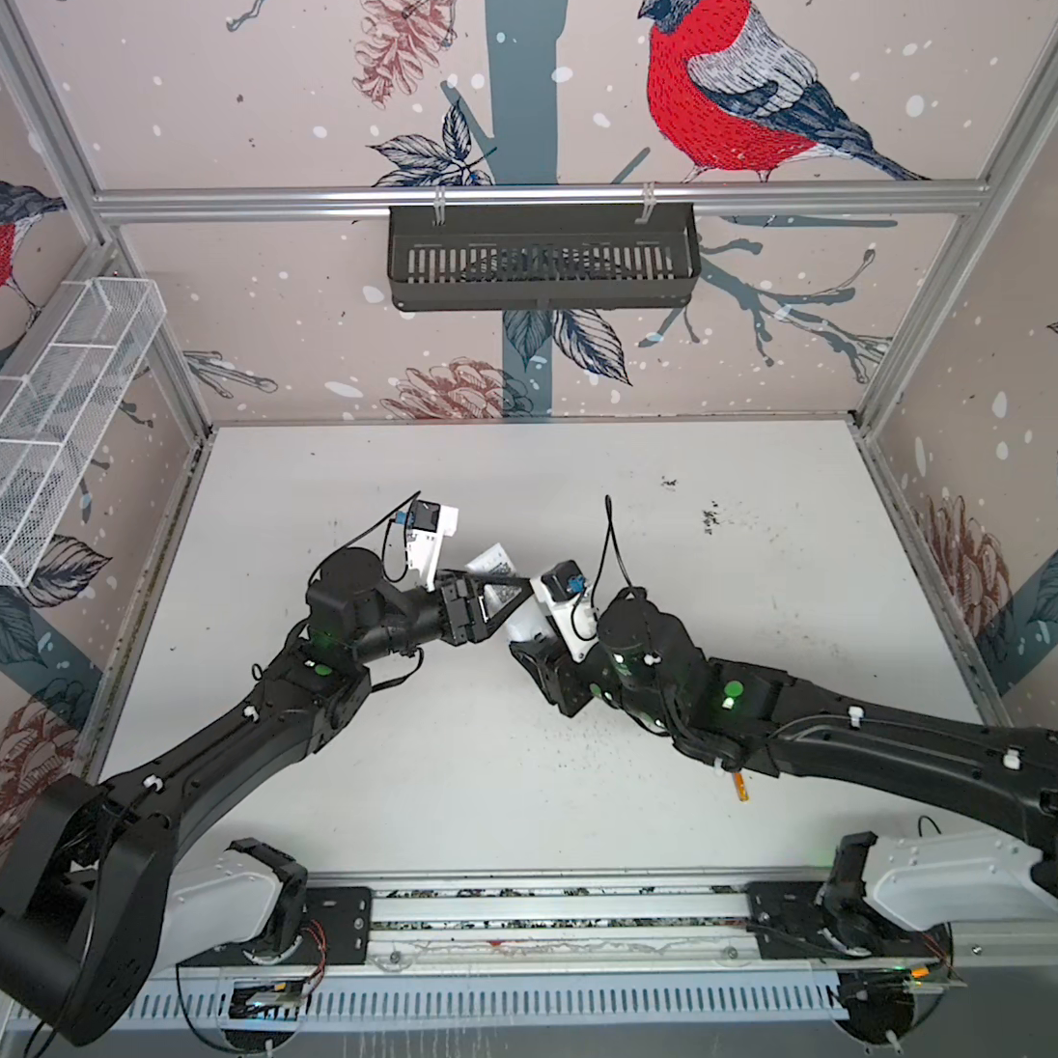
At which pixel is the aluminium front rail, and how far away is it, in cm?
(474, 928), 76.1 cm
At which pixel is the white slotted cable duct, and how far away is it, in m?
(824, 1002), 0.705 m
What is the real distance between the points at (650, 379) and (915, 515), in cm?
48.5
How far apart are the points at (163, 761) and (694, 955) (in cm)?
58.3
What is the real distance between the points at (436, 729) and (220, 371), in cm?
73.0
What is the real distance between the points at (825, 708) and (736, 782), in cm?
36.0
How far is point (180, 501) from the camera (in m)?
1.222
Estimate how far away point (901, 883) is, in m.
0.598
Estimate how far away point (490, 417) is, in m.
1.301
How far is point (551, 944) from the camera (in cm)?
73.7
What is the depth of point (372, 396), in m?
1.266
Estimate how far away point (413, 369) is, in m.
1.224
